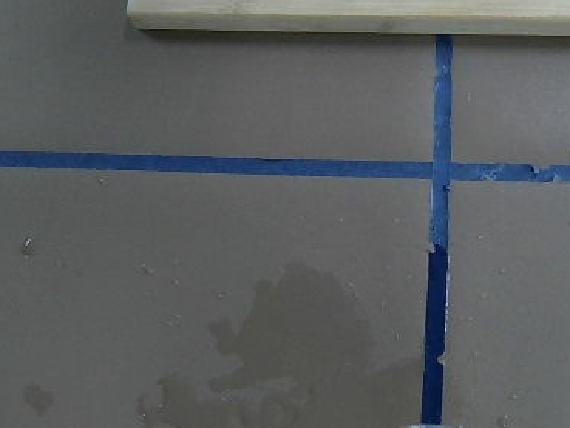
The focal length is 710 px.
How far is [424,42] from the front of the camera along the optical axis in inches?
16.32

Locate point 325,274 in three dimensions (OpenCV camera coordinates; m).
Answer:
(0.022, 0.033, 0.384)

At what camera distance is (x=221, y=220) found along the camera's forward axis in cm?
40.5

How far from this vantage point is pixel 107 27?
45.7 cm

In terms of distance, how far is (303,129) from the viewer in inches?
16.22

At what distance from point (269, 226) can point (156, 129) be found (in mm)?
93

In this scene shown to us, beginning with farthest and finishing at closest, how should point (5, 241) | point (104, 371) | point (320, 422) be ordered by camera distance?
point (5, 241) > point (104, 371) > point (320, 422)

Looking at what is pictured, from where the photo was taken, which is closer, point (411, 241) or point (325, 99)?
point (411, 241)

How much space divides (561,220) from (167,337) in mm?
220

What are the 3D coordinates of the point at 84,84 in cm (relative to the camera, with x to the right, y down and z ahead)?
(-12.0, -7.8, 44.8)

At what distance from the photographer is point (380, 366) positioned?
363mm

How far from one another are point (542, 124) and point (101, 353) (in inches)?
10.71

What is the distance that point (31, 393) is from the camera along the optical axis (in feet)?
1.296

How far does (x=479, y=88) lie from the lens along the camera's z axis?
1.310ft

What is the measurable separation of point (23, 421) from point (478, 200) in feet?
0.892

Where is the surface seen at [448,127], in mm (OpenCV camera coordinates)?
(91, -48, 396)

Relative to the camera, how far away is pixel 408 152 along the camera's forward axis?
0.396 meters

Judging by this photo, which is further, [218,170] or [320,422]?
[218,170]

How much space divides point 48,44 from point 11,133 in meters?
0.061

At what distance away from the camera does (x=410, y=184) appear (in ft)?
1.280

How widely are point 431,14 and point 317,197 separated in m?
0.121

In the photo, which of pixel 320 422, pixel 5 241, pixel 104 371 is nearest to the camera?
pixel 320 422

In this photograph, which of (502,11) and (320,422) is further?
(502,11)
